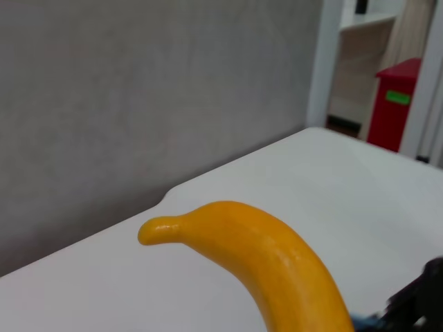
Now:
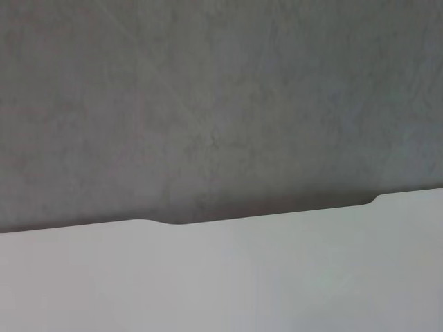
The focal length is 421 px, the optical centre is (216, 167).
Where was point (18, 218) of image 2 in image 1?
out of view
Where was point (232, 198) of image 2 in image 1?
out of view
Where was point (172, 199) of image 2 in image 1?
out of view
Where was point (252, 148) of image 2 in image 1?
out of view
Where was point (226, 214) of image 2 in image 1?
out of view
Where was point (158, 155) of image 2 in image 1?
out of view
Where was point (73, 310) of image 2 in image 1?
out of view
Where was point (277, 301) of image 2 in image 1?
out of view
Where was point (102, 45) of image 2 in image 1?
out of view
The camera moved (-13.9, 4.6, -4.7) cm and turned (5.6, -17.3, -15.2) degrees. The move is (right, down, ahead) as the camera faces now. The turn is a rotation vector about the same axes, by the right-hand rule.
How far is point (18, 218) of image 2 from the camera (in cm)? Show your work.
In image 1: out of view, so can't triangulate
Depth ≈ 46.0 cm
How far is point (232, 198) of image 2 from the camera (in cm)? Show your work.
In image 1: out of view, so can't triangulate
Depth ≈ 53.5 cm
